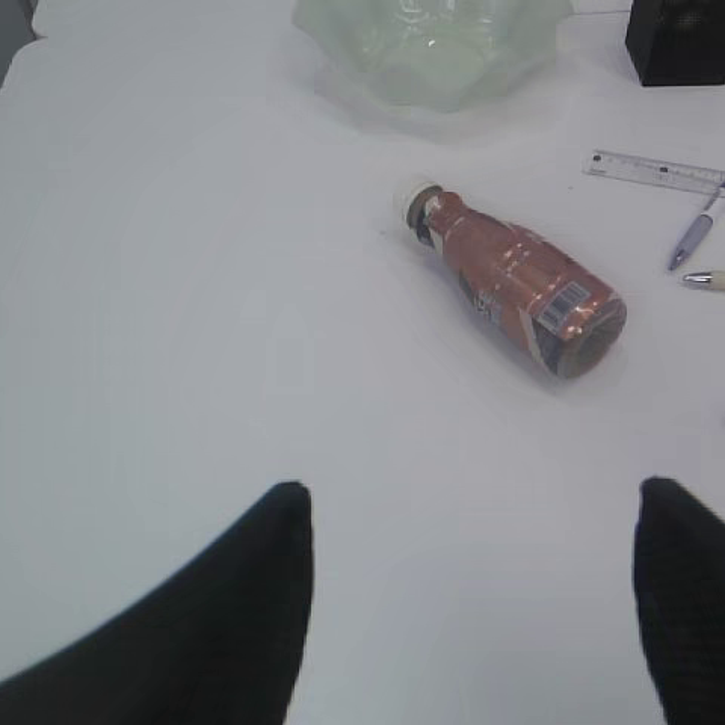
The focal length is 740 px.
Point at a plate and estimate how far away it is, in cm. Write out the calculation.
Location: (425, 44)
Opposite edges: (327, 56), (552, 56)
Span in the image = 552 - 327 = 225 px
True span: about 18.7 cm
Depth = focal length * true span / span in the image = 740 * 18.7 / 225 = 61.5 cm
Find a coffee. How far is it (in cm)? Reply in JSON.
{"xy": [517, 284], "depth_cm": 40.9}
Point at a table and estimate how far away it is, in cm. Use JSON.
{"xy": [174, 333], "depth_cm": 44.6}
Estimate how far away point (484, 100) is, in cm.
59.9
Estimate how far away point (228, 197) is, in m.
0.521
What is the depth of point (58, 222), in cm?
50.2
